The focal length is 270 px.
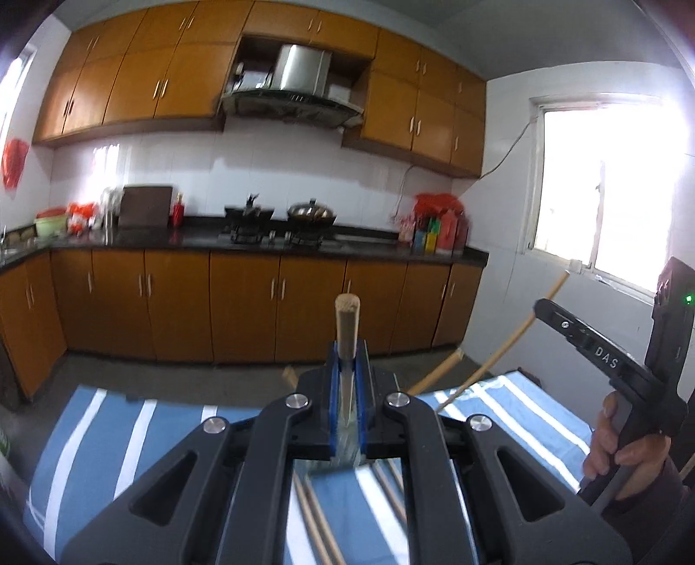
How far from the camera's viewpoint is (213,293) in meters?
1.299

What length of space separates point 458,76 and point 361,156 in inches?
45.09

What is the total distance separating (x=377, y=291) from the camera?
165.7cm

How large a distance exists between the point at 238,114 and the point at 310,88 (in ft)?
1.757

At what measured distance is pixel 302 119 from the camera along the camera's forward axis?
1.582 m

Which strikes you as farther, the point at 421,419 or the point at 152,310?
the point at 152,310

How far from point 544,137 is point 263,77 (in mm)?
2175

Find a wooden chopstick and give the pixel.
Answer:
[345, 322]

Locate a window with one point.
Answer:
(608, 183)

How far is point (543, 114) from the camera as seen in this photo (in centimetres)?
132.4

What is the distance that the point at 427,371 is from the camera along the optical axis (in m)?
1.765

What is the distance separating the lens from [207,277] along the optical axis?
1.262 m

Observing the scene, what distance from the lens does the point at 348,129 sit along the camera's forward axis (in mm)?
1716

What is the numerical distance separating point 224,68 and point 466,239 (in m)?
2.208

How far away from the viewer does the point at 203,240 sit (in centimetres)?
129.9

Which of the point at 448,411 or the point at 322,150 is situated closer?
the point at 448,411

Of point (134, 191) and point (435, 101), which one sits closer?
point (134, 191)

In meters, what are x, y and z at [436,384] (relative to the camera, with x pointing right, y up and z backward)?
(0.599, -0.674, -1.614)

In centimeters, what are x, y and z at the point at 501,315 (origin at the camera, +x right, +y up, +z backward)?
(117.3, -24.5, -177.1)
